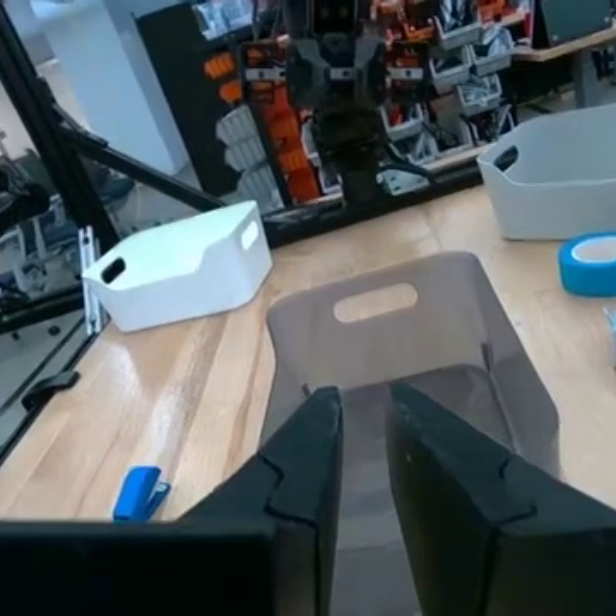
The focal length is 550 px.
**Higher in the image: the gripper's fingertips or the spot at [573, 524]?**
The gripper's fingertips.

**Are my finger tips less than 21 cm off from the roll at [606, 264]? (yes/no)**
No.

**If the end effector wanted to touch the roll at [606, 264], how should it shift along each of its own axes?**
Right 20.3 cm, down 5.0 cm, forward 28.5 cm.

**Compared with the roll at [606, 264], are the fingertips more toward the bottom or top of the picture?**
Bottom.

